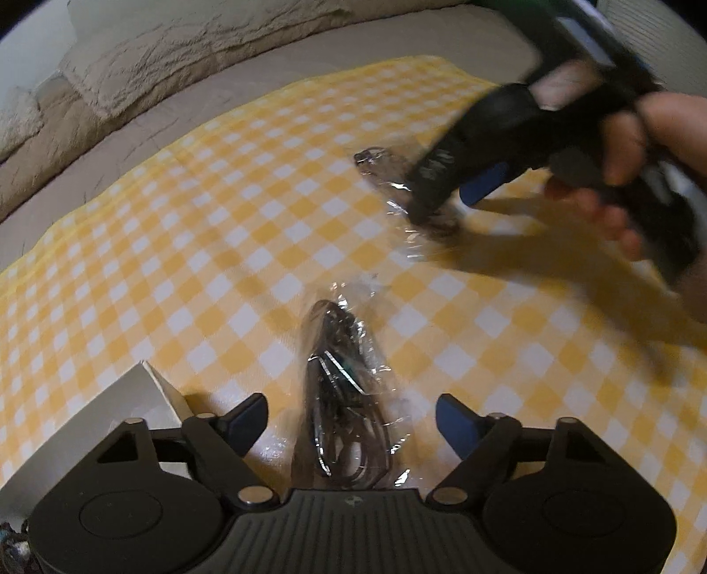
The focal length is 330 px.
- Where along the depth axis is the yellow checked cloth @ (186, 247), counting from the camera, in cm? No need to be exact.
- 25 centimeters
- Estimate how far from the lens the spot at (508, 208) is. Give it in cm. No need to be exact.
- 24 centimeters
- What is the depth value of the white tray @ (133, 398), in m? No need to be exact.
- 0.15 meters
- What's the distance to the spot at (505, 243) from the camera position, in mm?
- 223 millimeters
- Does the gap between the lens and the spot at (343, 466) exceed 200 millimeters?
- no
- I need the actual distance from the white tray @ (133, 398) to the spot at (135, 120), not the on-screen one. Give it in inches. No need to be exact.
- 24 inches
